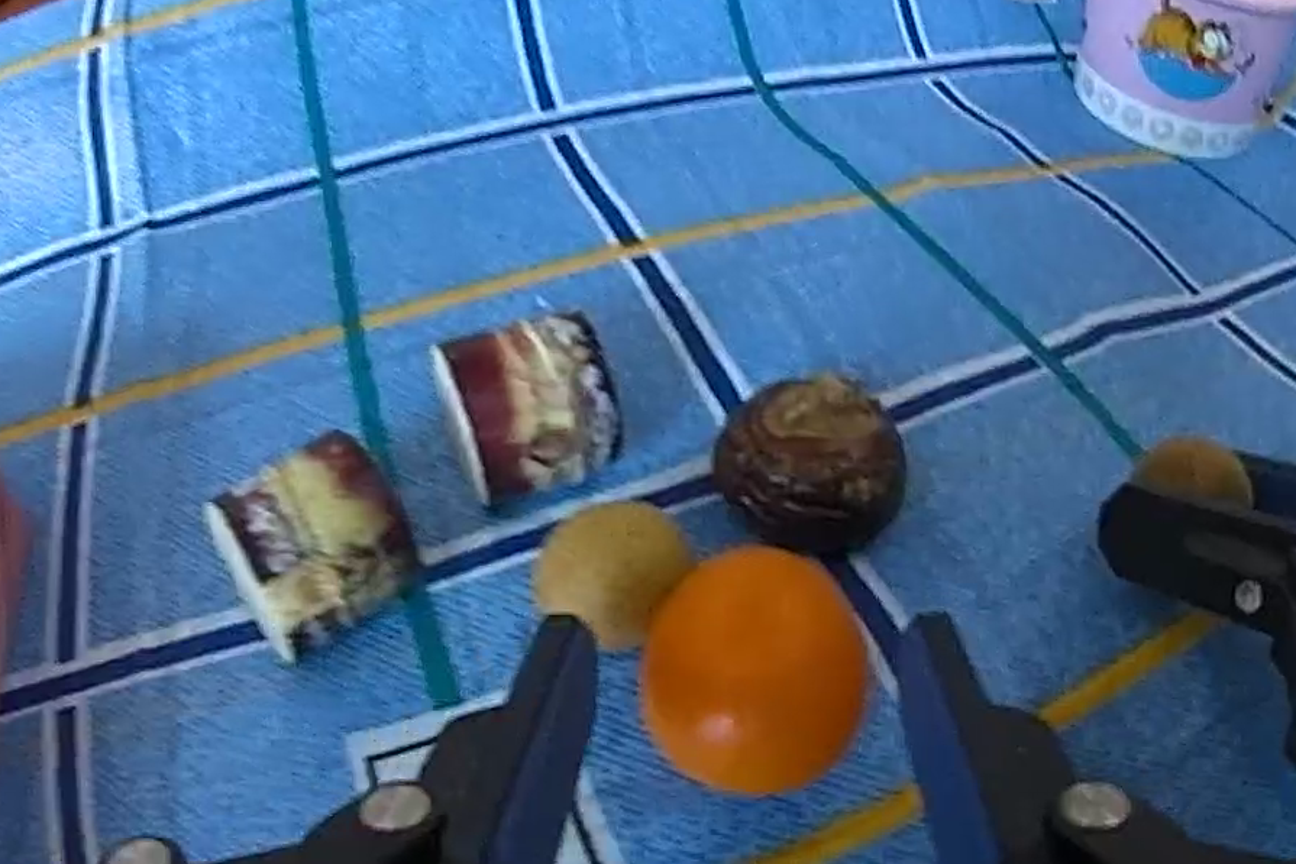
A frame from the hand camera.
**If this photo were mirrored left to right, would the part of the blue checked cloth at x=73, y=212 end up on the left half?**
No.

**Would the right arm have the shorter reach to the blue checked cloth at x=73, y=212, if arms stood at the photo's left and right edges?**
No.

